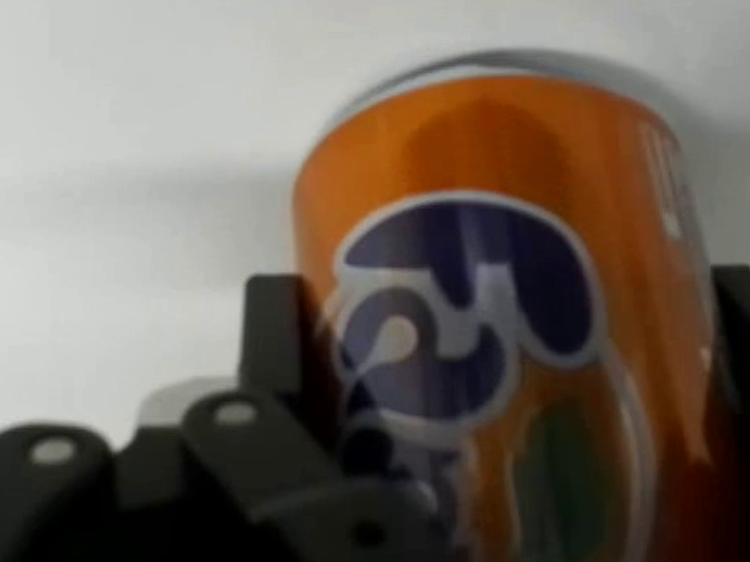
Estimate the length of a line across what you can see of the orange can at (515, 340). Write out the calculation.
Real span ≈ 4.8 cm
Edge pixels: (339, 380), (713, 297)
Apparent span = sqrt((713 - 339)^2 + (380 - 297)^2) = 383 px
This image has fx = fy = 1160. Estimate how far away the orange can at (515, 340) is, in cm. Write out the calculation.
Distance from the camera = focal length * real span / apparent span = 1160 * 4.8 / 383 = 14.5 cm
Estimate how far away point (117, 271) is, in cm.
20.4
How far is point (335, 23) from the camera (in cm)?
15.9
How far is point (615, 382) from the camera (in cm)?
13.2
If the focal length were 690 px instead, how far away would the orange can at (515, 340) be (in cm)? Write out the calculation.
Distance from the camera = focal length * real span / apparent span = 690 * 4.8 / 383 = 8.6 cm
